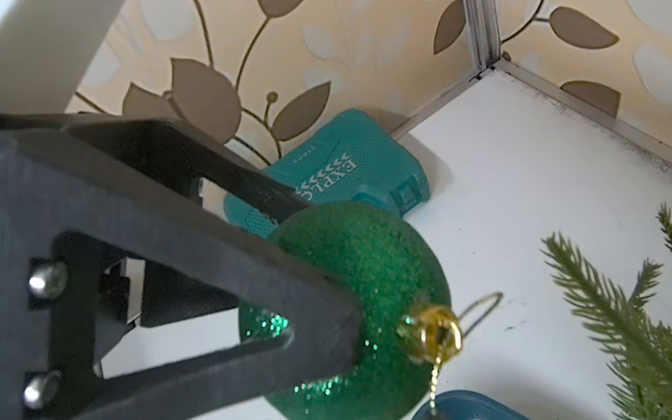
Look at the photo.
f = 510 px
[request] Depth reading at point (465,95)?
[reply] around 78.4 cm
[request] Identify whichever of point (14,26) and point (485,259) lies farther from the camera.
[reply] point (485,259)
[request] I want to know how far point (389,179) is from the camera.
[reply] around 65.2 cm
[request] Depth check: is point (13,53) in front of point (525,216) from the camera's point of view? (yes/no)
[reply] yes
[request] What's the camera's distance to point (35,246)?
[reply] around 9.5 cm
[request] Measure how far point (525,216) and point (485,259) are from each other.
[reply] around 7.5 cm
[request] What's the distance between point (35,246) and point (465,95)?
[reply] around 75.8 cm
